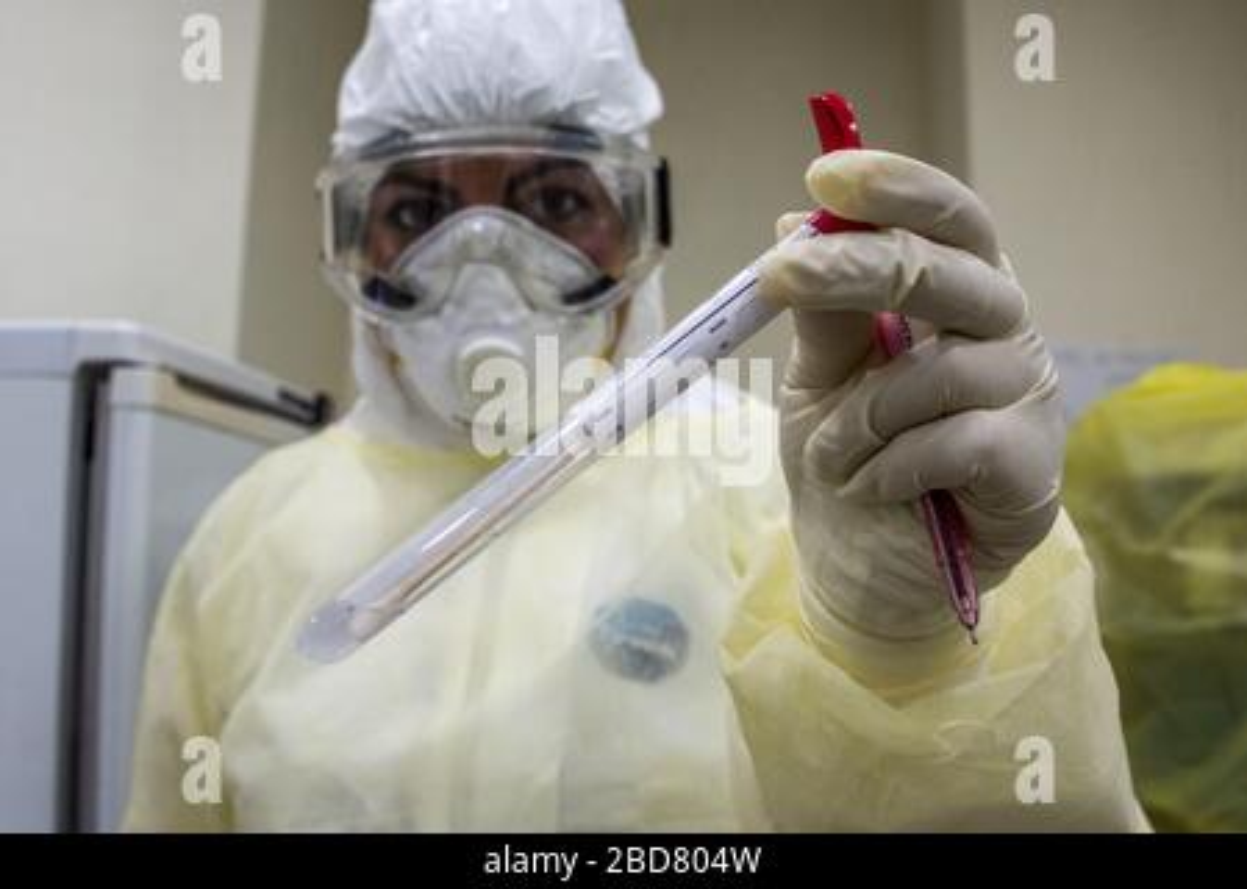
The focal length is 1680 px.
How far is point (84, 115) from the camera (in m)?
0.63
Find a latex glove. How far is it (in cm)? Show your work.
Location: (912, 395)
Endpoints: (895, 156), (917, 634)
Size in the image = sqrt((917 - 895)**2 + (634 - 156)**2) = 479 px
Real size ~ 14.4 cm
Distance = focal length * real size / size in the image = 1680 * 14.4 / 479 = 50.5 cm
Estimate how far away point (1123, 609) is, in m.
0.67
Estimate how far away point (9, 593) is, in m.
0.74
